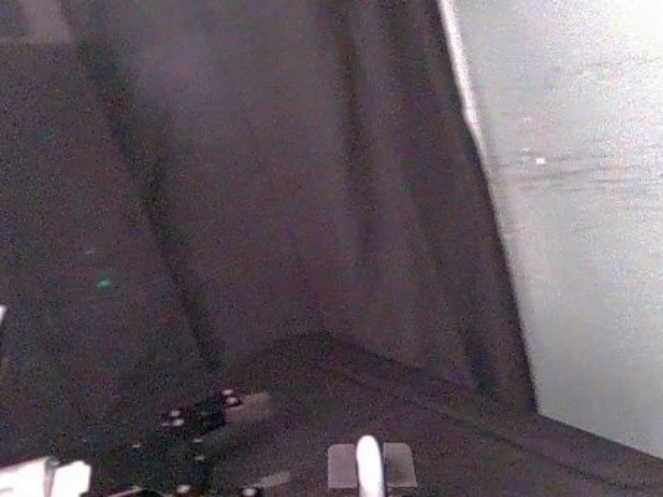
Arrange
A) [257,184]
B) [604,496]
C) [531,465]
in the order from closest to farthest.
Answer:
[604,496]
[531,465]
[257,184]

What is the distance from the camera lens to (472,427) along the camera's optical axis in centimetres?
53.3

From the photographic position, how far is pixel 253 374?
0.822m

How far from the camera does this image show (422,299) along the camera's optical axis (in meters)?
0.948

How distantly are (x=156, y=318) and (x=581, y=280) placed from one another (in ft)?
2.007

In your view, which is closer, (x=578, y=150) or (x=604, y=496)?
(x=604, y=496)

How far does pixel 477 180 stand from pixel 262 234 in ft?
1.098

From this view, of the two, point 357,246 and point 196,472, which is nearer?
point 196,472

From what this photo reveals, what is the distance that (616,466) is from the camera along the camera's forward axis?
1.423 feet

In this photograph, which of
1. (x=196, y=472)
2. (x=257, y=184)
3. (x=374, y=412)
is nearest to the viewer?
(x=196, y=472)

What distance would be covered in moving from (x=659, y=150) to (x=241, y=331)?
616 mm

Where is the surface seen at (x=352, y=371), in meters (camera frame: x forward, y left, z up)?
(0.733, -0.026, -0.155)

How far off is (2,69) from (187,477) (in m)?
0.591

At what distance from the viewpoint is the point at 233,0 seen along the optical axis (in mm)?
804

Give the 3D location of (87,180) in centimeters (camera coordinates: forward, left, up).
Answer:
(76.9, 32.6, 9.2)

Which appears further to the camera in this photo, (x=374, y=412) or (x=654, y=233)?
(x=654, y=233)

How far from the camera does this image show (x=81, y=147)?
760 mm

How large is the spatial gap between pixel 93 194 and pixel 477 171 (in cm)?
54.9

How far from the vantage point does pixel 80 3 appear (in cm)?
73.7

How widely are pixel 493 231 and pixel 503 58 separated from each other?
0.829ft

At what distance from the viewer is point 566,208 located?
804 mm

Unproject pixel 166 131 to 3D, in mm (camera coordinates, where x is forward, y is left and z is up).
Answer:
(805, 230, 163)

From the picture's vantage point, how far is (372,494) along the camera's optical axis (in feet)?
0.471
